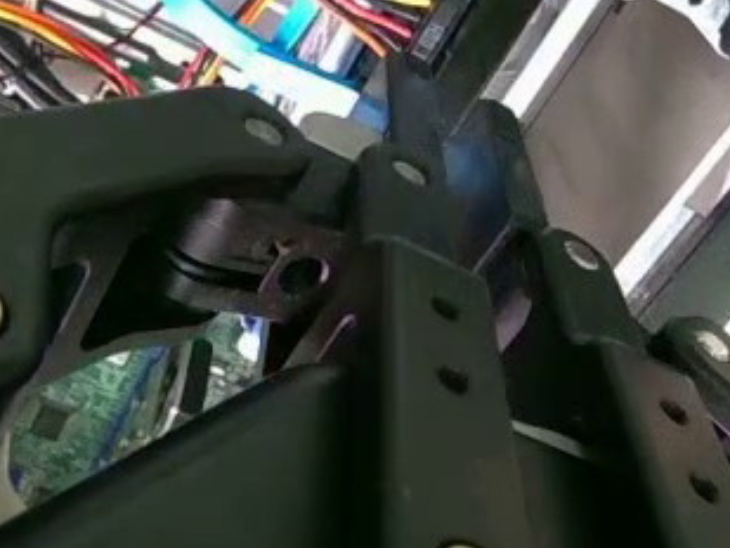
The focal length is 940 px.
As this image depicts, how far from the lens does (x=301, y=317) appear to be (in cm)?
11.7

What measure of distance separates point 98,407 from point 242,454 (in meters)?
0.38

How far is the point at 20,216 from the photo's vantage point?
8.0 centimetres

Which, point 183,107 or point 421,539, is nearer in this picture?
point 421,539

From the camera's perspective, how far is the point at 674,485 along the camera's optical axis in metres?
0.09

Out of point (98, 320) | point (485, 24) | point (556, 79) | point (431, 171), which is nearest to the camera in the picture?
point (98, 320)

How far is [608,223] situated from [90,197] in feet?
0.69

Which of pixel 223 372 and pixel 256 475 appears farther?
pixel 223 372

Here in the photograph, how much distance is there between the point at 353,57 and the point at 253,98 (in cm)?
9.2

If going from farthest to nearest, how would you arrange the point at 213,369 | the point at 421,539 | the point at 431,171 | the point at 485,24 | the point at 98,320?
the point at 213,369 > the point at 485,24 > the point at 431,171 > the point at 98,320 > the point at 421,539

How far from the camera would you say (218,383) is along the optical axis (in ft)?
1.39

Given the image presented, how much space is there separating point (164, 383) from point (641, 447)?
31.3cm

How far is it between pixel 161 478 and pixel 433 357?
27mm

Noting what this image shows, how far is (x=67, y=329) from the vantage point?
94mm

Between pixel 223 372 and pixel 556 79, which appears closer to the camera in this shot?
pixel 556 79

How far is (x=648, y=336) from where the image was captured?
0.12 m

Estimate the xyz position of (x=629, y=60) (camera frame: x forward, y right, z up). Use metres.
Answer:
(0.299, 0.086, 0.070)

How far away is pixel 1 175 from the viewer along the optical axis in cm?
8.3

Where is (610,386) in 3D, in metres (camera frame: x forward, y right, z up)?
(0.098, 0.025, -0.011)

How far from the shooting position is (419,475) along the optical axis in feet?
0.24

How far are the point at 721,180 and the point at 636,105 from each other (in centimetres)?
9.2

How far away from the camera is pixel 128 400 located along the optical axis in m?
0.43

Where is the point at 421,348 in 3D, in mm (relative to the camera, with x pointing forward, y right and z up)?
(86, 5, -7)
